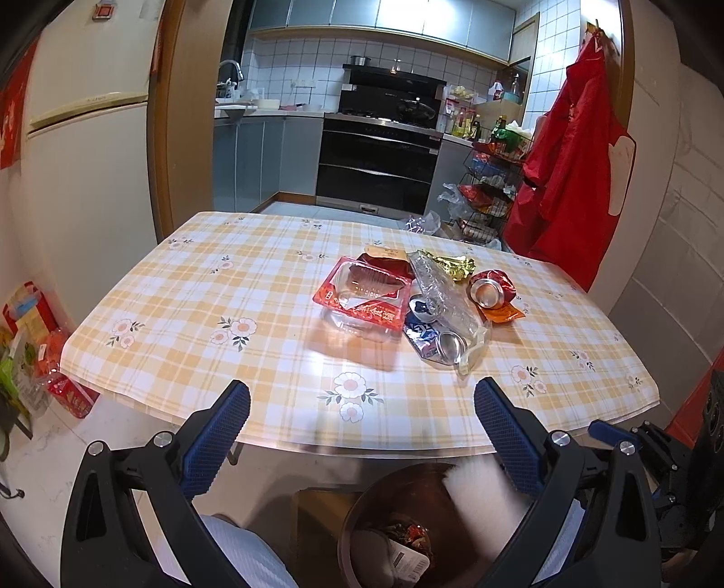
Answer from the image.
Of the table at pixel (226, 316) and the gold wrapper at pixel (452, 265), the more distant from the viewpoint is the gold wrapper.
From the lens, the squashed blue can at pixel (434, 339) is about 381 millimeters away.
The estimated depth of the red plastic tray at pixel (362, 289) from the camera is 484 millimeters.
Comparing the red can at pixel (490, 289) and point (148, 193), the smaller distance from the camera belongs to the red can at pixel (490, 289).
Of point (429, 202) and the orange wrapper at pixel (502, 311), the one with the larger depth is point (429, 202).
